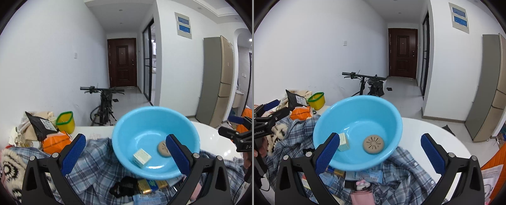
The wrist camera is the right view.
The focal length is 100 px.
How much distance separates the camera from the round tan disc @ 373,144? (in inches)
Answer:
13.5 in
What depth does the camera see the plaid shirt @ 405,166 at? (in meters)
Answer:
0.249 m
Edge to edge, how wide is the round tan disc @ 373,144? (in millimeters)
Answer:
80 mm
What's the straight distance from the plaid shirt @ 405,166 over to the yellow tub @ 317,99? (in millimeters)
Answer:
648 mm
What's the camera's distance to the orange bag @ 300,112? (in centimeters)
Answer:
43.3 cm
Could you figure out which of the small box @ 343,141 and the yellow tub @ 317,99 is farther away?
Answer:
the yellow tub
